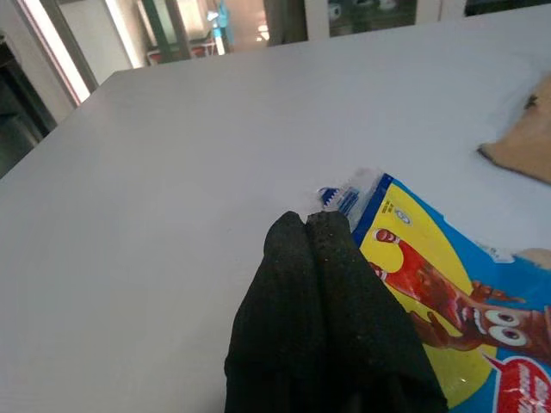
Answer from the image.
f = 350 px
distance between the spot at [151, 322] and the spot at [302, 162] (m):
0.176
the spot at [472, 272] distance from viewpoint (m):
0.142
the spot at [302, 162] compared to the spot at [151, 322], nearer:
spot at [151, 322]
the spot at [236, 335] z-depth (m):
0.064
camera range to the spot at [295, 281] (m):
0.066
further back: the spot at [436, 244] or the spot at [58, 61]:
spot at [58, 61]
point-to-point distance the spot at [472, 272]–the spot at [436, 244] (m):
0.019
